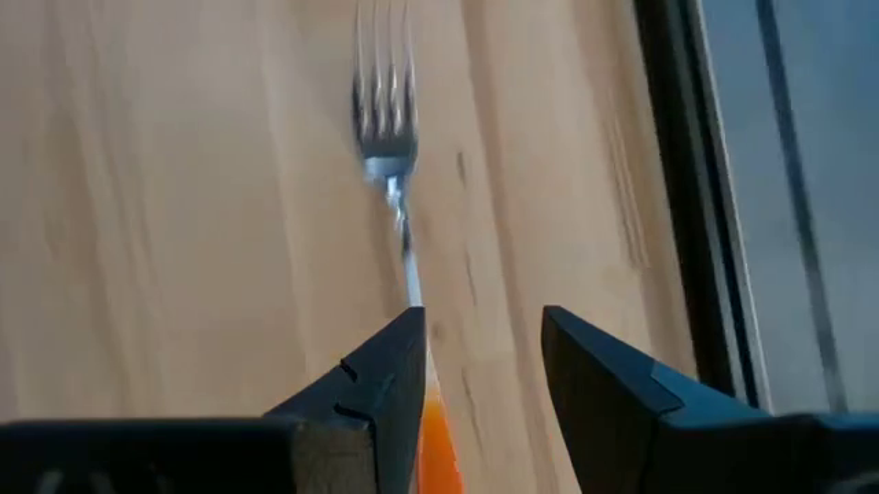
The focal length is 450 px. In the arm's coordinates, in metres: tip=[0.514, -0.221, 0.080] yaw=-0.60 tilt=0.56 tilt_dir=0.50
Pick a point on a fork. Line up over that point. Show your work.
Fork: at (382, 98)
Spot straight below the gripper: (422, 319)
Gap right in the image ≈ -0.018 m
Gap up in the image ≈ 0.090 m
Image right, in the arm's axes = (cos(yaw), sin(yaw)) = (cos(-0.60), sin(-0.60)) = (0.825, -0.565)
Image up, in the arm's axes = (-sin(yaw), cos(yaw)) = (0.565, 0.825)
Move = gap right × image right + gap up × image up = -0.018 × (0.825, -0.565) + 0.090 × (0.565, 0.825) = (0.036, 0.084) m
Goal = tip + move = (0.514, -0.221) + (0.036, 0.084) = (0.550, -0.137) m
Length of the move = √(0.036² + 0.084²) = 0.091 m
Already lined up (within 0.02 m)? 0.091 ≥ 0.02, so no
